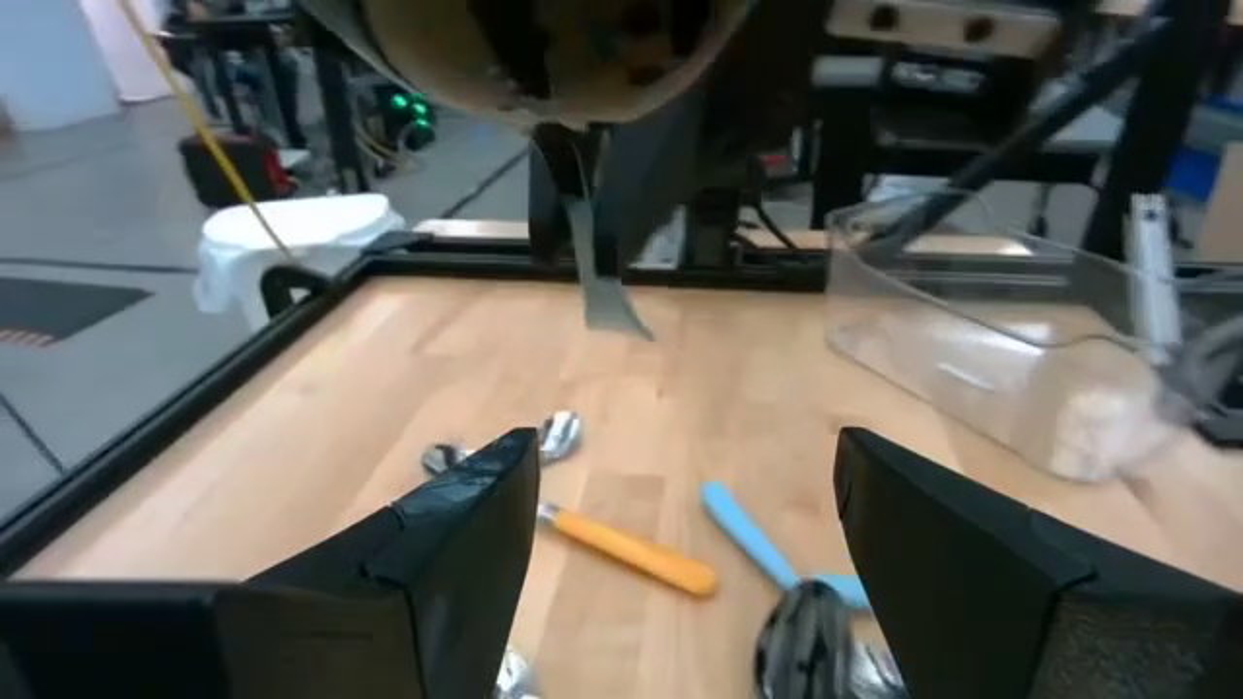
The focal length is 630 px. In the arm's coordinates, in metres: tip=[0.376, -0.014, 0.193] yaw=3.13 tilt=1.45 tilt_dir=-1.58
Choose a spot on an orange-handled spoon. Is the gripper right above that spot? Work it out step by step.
Orange-handled spoon: at (680, 571)
Where the gripper would land: below the picture
Offset right in the picture ~ 0.015 m
Offset up in the picture ~ 0.155 m
Picture right, in the arm's axes = (cos(yaw), sin(yaw)) = (cos(3.13), sin(3.13)) = (-1.000, 0.012)
Picture up, in the arm's axes = (-sin(yaw), cos(yaw)) = (-0.012, -1.000)
Move = offset right * picture right + offset up * picture up = 0.015 * (-1.000, 0.012) + 0.155 * (-0.012, -1.000) = (-0.017, -0.155) m
Target = tip + move = (0.376, -0.014) + (-0.017, -0.155) = (0.359, -0.169) m
Length of the move = sqrt((-0.017)**2 + (-0.155)**2) = 0.156 m
Lined up (within 0.02 m)? 0.156 >= 0.02, so no
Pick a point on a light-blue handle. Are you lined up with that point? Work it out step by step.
Light-blue handle: at (731, 517)
Where the gripper would land: below the picture
Offset right in the picture ~ 0.047 m
Offset up in the picture ~ 0.190 m
Picture right, in the arm's axes = (cos(yaw), sin(yaw)) = (cos(3.13), sin(3.13)) = (-1.000, 0.012)
Picture up, in the arm's axes = (-sin(yaw), cos(yaw)) = (-0.012, -1.000)
Move = offset right * picture right + offset up * picture up = 0.047 * (-1.000, 0.012) + 0.190 * (-0.012, -1.000) = (-0.049, -0.189) m
Target = tip + move = (0.376, -0.014) + (-0.049, -0.189) = (0.327, -0.203) m
Length of the move = sqrt((-0.049)**2 + (-0.189)**2) = 0.195 m
Lined up (within 0.02 m)? 0.195 >= 0.02, so no
